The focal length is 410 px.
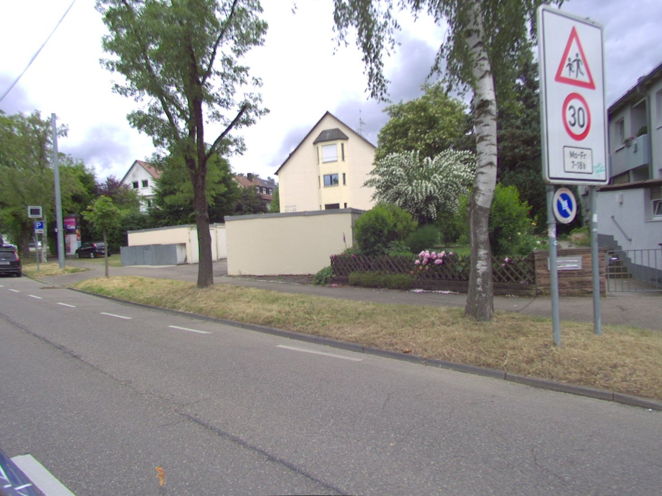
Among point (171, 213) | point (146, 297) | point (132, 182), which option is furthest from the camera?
point (132, 182)

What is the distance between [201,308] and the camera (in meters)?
9.45

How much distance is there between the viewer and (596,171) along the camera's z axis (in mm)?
5225

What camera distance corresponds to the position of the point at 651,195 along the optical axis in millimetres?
10230

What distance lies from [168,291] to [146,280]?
5367 millimetres

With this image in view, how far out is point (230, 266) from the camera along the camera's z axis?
17479 mm

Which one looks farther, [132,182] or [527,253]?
[132,182]

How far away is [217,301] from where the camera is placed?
10.00 meters

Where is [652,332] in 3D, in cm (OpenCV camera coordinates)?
(425, 109, 562)

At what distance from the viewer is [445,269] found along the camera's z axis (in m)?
10.6

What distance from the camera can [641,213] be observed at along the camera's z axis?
10604 mm

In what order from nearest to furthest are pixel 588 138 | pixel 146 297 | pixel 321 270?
pixel 588 138, pixel 146 297, pixel 321 270

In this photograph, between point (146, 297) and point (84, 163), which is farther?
point (84, 163)

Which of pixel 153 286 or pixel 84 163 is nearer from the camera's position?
pixel 153 286

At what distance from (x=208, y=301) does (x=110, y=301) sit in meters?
4.61

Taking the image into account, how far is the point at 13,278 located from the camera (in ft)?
74.3

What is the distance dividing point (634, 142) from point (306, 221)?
1360 centimetres

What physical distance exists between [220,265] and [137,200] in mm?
30090

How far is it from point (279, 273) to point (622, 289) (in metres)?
11.2

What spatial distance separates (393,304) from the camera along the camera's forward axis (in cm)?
821

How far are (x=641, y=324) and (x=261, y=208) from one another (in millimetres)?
44030

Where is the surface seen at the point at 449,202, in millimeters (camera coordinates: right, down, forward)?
(4708, -1750, 16594)

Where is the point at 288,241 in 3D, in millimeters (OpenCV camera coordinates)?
(-1710, -262, 16330)
